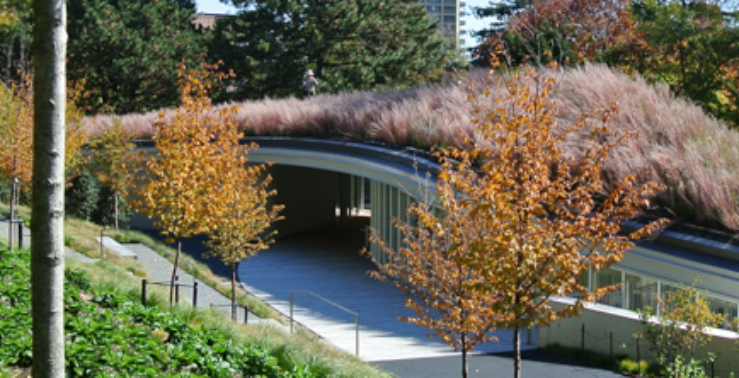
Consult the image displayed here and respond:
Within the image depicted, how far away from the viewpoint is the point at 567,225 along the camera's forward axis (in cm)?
1035

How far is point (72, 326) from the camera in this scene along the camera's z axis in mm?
8463

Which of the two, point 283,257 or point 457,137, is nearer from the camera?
point 457,137

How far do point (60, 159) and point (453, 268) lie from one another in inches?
374

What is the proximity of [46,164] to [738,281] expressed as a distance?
1428 cm

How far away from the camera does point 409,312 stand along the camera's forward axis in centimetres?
2142

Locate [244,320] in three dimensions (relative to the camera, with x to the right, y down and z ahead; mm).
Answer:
(-2310, 2433, 16144)

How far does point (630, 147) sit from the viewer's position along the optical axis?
18174 millimetres

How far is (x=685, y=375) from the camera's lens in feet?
47.6

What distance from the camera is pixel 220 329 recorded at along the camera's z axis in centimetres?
1057

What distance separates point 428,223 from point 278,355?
3.00 meters

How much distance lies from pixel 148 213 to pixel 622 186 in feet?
32.8

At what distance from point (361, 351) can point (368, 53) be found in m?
29.3

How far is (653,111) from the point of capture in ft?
65.5

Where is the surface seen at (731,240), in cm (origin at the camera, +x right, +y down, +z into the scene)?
(649, 93, 1616)

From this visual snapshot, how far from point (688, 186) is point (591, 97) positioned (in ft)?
12.8

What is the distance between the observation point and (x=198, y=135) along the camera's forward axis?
17691mm

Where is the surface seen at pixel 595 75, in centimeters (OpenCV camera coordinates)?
(552, -278, 2190)

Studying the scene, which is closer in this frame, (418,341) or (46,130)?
(46,130)

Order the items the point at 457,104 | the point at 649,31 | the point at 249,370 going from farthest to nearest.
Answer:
the point at 649,31 > the point at 457,104 > the point at 249,370

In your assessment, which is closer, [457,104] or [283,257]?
[457,104]

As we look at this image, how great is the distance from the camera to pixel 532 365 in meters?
16.2

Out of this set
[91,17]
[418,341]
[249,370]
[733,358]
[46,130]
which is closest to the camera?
[46,130]
